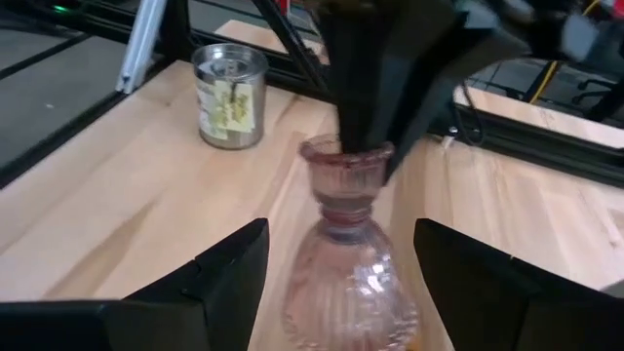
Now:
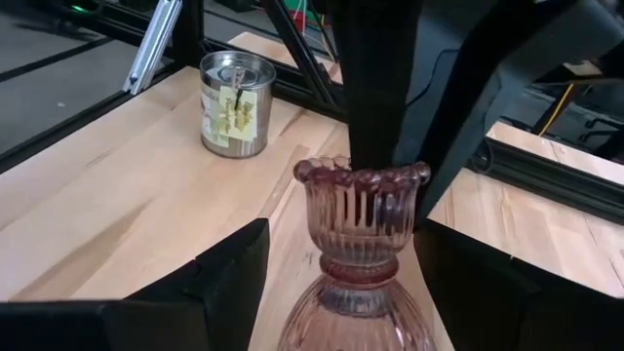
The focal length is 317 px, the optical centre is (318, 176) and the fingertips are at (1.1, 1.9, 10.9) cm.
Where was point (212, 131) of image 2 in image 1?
[210, 124]
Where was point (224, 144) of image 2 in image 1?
[223, 137]
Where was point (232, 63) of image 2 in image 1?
[224, 56]
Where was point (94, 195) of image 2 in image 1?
[102, 197]
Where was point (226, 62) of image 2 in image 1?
[218, 55]
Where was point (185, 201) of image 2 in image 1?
[191, 196]
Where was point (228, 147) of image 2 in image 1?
[227, 140]
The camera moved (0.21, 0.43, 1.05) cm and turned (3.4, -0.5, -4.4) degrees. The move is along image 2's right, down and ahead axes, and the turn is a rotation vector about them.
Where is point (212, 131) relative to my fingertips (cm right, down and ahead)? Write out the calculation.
Same point in image 1: (210, 124)
Lens distortion: small
Corrected for the turn = (210, 124) rotated by (-3.4, 0.5, 4.4) degrees = (218, 135)
Shift in x = 218 - 212 = 6 px, too small to triangulate
Depth by eye ≈ 32.7 cm
Right of the camera = (x - centre x) × depth / focal length = (212 - 318) × 32.7 / 317 = -10.9 cm
Down from the camera = (y - centre y) × depth / focal length = (131 - 176) × 32.7 / 317 = -4.6 cm
From the fingertips = (right, down, depth) - fingertips = (-10.9, -4.6, 32.7) - (1.1, 1.9, 10.9) = (-12.0, -6.5, 21.8) cm
Between the fingers? no
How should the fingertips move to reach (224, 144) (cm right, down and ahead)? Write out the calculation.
Same point in image 1: (223, 137)
Lens distortion: small
Corrected for the turn = (223, 137) rotated by (-3.4, 0.5, 4.4) degrees = (229, 149)
Shift in x = 229 - 224 = 5 px, too small to triangulate
Depth by eye ≈ 33.3 cm
Right of the camera = (x - centre x) × depth / focal length = (224 - 318) × 33.3 / 317 = -9.9 cm
Down from the camera = (y - centre y) × depth / focal length = (144 - 176) × 33.3 / 317 = -3.4 cm
From the fingertips = (right, down, depth) - fingertips = (-9.9, -3.4, 33.3) - (1.1, 1.9, 10.9) = (-11.0, -5.3, 22.4) cm
Between the fingers? no
